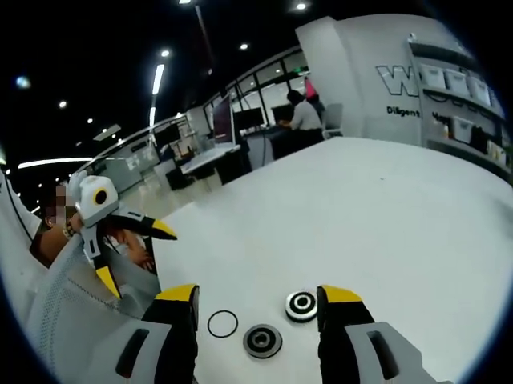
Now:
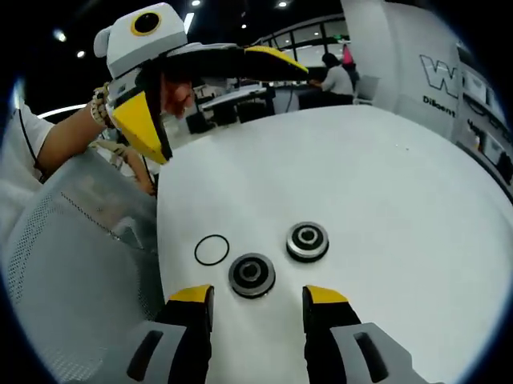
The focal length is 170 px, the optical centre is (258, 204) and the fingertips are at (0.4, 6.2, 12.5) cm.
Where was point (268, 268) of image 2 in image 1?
[275, 335]
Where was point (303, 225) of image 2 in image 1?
[298, 292]
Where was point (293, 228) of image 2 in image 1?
[290, 297]
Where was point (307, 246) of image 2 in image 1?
[303, 311]
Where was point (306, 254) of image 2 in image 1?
[303, 317]
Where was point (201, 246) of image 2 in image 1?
[212, 321]
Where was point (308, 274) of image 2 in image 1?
[307, 331]
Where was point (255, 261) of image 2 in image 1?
[263, 331]
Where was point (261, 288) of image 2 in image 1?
[272, 350]
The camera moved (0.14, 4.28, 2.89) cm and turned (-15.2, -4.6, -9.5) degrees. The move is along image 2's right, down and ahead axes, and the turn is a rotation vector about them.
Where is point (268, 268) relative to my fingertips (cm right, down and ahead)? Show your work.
Same point in image 1: (275, 335)
Lens distortion: too large to triangulate
Depth: about 14.0 cm
Right of the camera: about 0.9 cm
Down from the camera: about 5.6 cm
Offset = (right, down, depth) - fingertips = (0.9, 5.6, 14.0) - (0.4, 6.2, 12.5) = (0.5, -0.6, 1.5) cm
Between the fingers? maybe
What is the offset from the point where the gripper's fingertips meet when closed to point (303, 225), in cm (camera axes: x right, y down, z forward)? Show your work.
Same point in image 1: (298, 292)
Lens distortion: too large to triangulate
Depth: about 17.1 cm
Right of the camera: about 4.7 cm
Down from the camera: about 2.2 cm
Offset = (right, down, depth) - fingertips = (4.7, 2.2, 17.1) - (0.4, 6.2, 12.5) = (4.3, -4.0, 4.6) cm
Between the fingers? no
